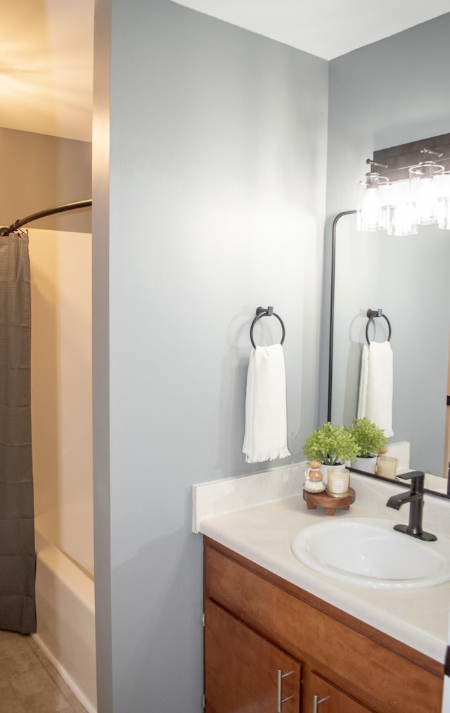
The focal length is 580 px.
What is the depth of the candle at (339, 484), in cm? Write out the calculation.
Edge pixels: (338, 466), (338, 497)
True size ~ 10.7 cm
Size in pixels = 497 - 466 = 31 px
Distance from the camera = focal length * true size / size in pixels = 580 * 10.7 / 31 = 200.2 cm
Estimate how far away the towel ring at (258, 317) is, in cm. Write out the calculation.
Edge pixels: (256, 309), (256, 347)
True size ~ 13.4 cm
Size in pixels = 347 - 309 = 38 px
Distance from the camera = focal length * true size / size in pixels = 580 * 13.4 / 38 = 204.5 cm
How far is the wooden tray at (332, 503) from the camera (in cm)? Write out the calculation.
Edge pixels: (303, 499), (355, 497)
True size ~ 17.8 cm
Size in pixels = sqrt((355 - 303)**2 + (499 - 497)**2) = 52 px
Distance from the camera = focal length * true size / size in pixels = 580 * 17.8 / 52 = 198.5 cm
